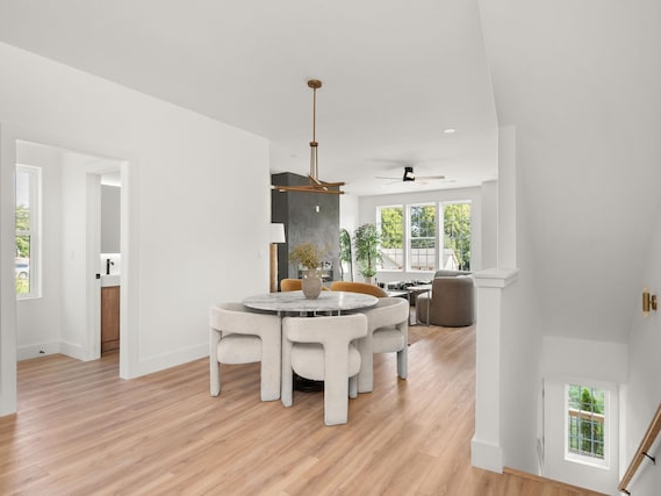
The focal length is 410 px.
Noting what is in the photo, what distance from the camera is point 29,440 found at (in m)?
2.63

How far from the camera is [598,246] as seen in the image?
329 cm

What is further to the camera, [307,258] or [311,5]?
[307,258]

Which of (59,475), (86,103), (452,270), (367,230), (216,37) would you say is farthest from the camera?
(367,230)

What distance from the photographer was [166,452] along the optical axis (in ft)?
8.05

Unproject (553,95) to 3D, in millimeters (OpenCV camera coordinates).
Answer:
(1383, -942, 2473)

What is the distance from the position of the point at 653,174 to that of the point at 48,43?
4356 mm

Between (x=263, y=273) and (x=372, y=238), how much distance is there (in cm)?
506

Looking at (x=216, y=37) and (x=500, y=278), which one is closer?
(x=500, y=278)

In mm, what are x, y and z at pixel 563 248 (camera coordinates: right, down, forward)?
(2003, 0, 3418)

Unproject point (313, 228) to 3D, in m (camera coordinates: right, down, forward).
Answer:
(-0.33, -0.39, 8.07)

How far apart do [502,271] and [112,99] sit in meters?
3.57

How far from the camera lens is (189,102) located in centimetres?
413

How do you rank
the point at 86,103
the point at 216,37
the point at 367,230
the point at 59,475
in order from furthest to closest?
1. the point at 367,230
2. the point at 86,103
3. the point at 216,37
4. the point at 59,475

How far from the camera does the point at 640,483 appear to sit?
3.30m

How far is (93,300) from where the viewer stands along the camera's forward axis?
180 inches

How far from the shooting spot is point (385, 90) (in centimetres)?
378

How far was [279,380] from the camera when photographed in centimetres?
327

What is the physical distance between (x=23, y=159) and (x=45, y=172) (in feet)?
0.78

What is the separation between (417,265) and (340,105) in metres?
6.49

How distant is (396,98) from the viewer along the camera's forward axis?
13.0 ft

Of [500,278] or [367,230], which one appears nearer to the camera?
[500,278]

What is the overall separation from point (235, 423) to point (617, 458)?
4696 mm
